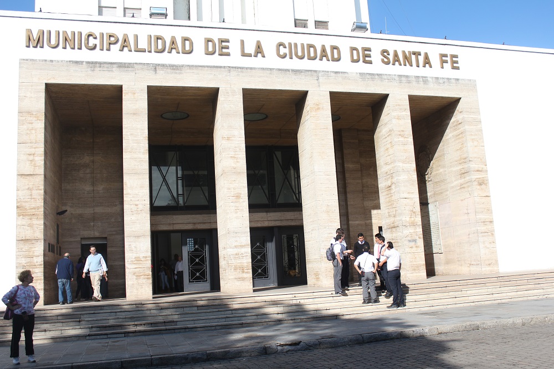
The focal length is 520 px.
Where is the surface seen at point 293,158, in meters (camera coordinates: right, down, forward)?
(0.71, -1.12, 22.69)

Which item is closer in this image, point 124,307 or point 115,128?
point 124,307

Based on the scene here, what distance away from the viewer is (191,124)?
66.2ft

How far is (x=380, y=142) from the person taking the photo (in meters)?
18.9

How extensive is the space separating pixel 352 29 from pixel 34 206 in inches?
561

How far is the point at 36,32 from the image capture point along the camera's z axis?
15.6 metres

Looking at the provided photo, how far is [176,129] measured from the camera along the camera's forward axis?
20.5 meters

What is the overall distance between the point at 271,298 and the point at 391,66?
959 centimetres

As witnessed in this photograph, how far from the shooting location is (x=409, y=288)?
1495cm

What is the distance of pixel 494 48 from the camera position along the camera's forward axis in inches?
795

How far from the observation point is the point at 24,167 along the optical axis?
14727mm

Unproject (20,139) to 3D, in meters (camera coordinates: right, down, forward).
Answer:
(-7.32, -1.29, 14.83)

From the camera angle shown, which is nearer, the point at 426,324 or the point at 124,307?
the point at 426,324

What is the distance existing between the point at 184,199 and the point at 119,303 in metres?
7.88

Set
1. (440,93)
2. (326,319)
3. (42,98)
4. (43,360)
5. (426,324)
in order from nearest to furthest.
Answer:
(43,360), (426,324), (326,319), (42,98), (440,93)

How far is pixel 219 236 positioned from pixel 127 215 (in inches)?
118

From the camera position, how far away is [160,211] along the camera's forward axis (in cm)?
2052

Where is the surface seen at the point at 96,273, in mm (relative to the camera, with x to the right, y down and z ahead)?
(-5215, 2587, 15047)

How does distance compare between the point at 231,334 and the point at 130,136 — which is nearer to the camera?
the point at 231,334

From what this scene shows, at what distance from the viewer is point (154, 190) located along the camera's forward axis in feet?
68.5

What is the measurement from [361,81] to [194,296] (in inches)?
361

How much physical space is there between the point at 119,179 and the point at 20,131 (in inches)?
203

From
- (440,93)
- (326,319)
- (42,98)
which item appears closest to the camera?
(326,319)
